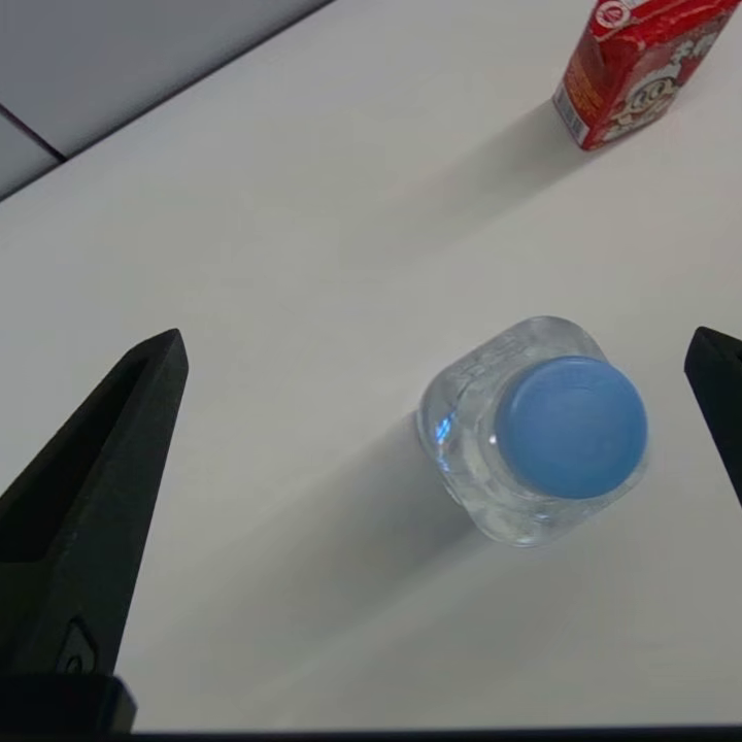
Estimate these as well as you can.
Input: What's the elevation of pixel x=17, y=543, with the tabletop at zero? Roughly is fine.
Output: It's 0.24 m up.
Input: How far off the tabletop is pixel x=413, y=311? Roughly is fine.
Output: Its height is 0.00 m.
